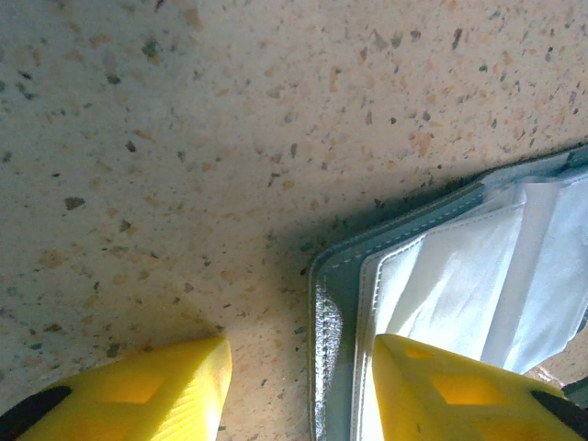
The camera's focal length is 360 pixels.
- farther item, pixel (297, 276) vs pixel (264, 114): Pixel (297, 276)
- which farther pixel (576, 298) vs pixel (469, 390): Pixel (576, 298)
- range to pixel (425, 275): 9.8 cm
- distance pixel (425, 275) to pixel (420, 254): 0.9 cm
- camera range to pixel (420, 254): 9.3 cm
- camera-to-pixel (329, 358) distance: 9.7 cm
